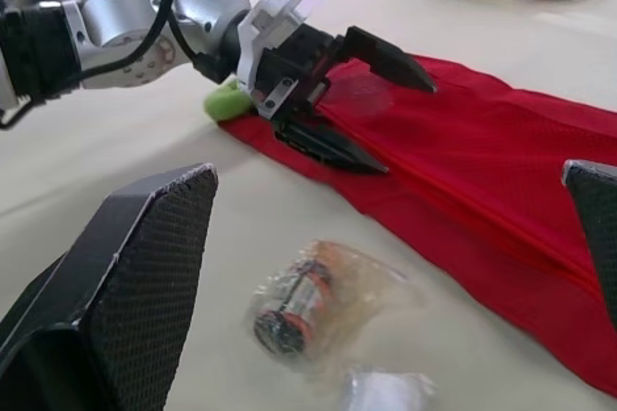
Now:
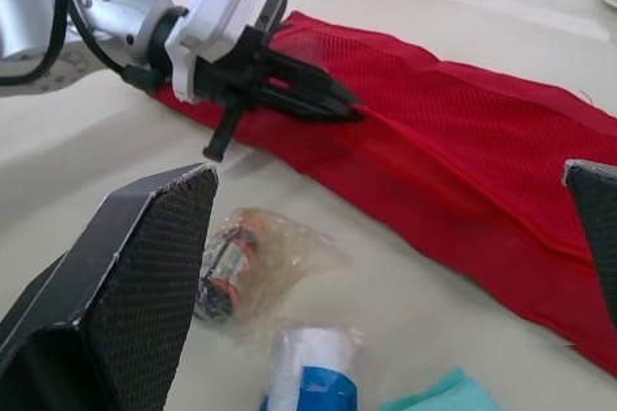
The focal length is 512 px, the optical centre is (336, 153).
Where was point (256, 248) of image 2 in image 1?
[330, 283]
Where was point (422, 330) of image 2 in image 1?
[498, 383]
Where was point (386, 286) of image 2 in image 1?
[461, 332]
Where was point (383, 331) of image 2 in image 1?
[457, 381]
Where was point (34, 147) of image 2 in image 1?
[130, 172]
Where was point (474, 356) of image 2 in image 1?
out of view
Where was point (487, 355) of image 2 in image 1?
out of view
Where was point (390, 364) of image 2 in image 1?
out of view
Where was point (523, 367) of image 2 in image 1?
out of view
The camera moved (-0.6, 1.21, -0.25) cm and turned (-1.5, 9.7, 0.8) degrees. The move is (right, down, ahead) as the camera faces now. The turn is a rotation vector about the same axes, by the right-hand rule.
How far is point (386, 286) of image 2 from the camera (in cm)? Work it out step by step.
Match in image 1: (461, 332)
Lens distortion: small
With the camera's turn undone = (461, 332) rotated by (1.5, -9.7, -0.8) degrees = (374, 311)
Shift in y = 311 − 286 = 25 px
Pixels from centre = 311 − 153 = 158 px
Depth = (focal length × move down − pixels from centre × move ahead) ÷ shift = (512 × 1.21 − 158 × (-0.25)) ÷ 25 = (619.52 − (-39.5)) ÷ 25 = 659.02 ÷ 25 = 26.4 cm
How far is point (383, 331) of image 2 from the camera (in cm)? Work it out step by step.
Match in image 1: (457, 381)
Lens distortion: small
With the camera's turn undone = (457, 381) rotated by (1.5, -9.7, -0.8) degrees = (370, 359)
Shift in y = 359 − 331 = 28 px
Pixels from centre = 359 − 153 = 206 px
Depth = (focal length × move down − pixels from centre × move ahead) ÷ shift = (512 × 1.21 − 206 × (-0.25)) ÷ 28 = (619.52 − (-51.5)) ÷ 28 = 671.02 ÷ 28 = 24.0 cm
